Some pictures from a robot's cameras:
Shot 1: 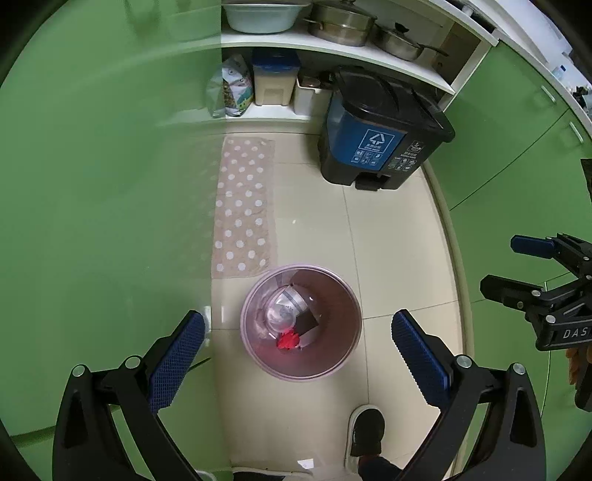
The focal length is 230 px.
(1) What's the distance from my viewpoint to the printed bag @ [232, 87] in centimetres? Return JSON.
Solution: {"value_cm": 64}
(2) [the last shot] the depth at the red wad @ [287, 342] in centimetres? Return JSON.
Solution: {"value_cm": 51}
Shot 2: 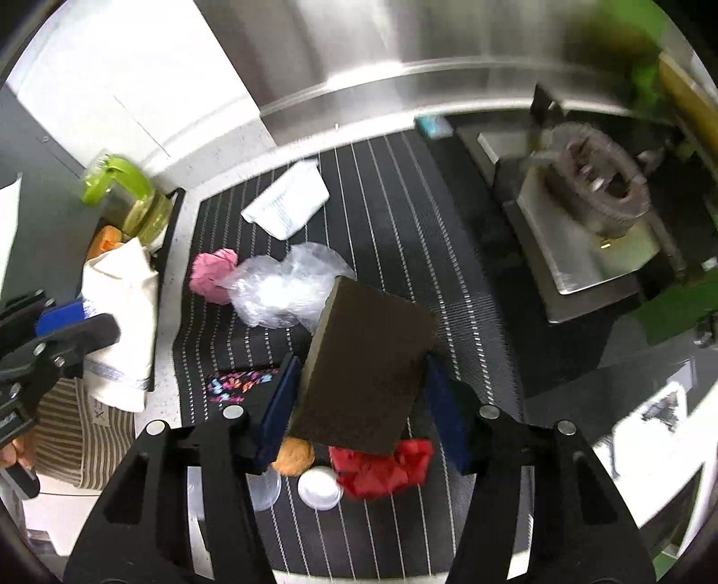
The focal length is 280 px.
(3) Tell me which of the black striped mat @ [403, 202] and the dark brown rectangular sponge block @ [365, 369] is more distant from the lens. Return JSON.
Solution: {"value": "black striped mat"}
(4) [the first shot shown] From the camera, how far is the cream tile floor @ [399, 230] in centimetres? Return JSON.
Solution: {"value_cm": 82}
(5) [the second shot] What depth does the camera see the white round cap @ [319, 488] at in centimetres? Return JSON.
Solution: {"value_cm": 16}
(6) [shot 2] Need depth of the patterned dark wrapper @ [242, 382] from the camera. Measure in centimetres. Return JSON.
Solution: {"value_cm": 19}
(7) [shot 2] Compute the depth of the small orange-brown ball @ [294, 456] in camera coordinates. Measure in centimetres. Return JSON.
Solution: {"value_cm": 17}
